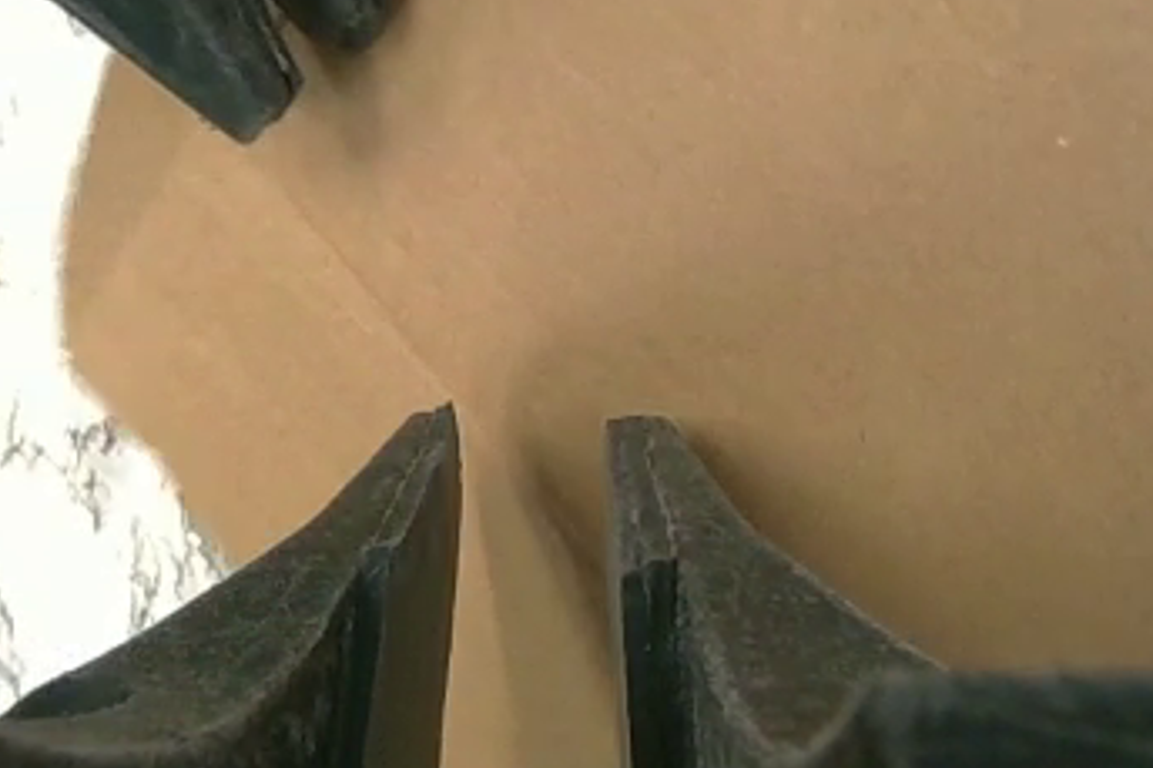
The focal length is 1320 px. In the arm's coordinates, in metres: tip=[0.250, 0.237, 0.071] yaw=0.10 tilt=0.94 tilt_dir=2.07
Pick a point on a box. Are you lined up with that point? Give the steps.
Box: at (792, 119)
Going straight down, the gripper lands at: (570, 425)
Error right in the picture ≈ 0.029 m
Error up in the picture ≈ 0.034 m
Picture right, in the arm's axes = (cos(yaw), sin(yaw)) = (cos(0.10), sin(0.10)) = (0.995, 0.100)
Picture up, in the arm's axes = (-sin(yaw), cos(yaw)) = (-0.100, 0.995)
Move = error right × picture right + error up × picture up = 0.029 × (0.995, 0.100) + 0.034 × (-0.100, 0.995) = (0.025, 0.037) m
New position = tip + move = (0.250, 0.237) + (0.025, 0.037) = (0.275, 0.274) m
Distance to move = √(0.025² + 0.037²) = 0.045 m
Lined up (within 0.02 m)? 0.045 ≥ 0.02, so no
